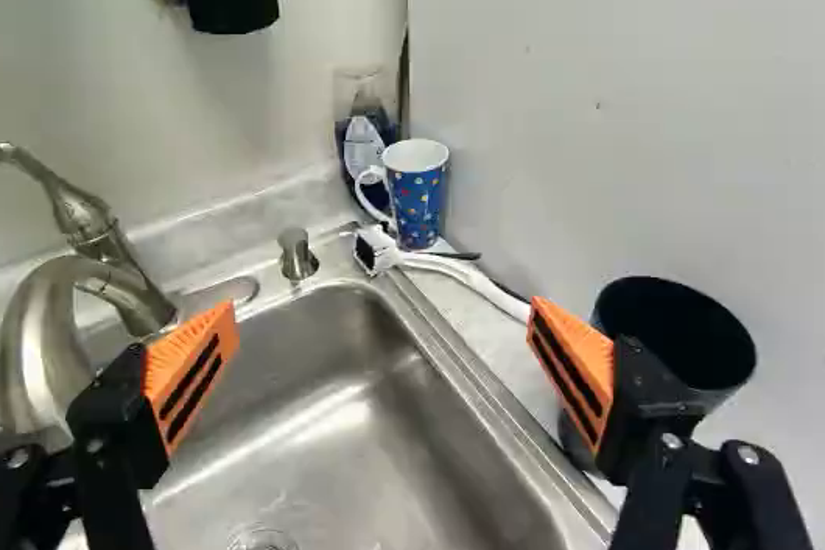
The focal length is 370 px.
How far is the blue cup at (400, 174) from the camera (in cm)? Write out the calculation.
True size: about 12.8 cm
Edge pixels: (395, 230), (404, 141)
Size in pixels = sqrt((404 - 395)^2 + (230 - 141)^2) = 89 px
Distance = focal length * true size / size in pixels = 370 * 12.8 / 89 = 53.2 cm
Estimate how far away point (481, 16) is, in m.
0.372
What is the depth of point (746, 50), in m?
0.207
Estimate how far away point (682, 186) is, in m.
0.261
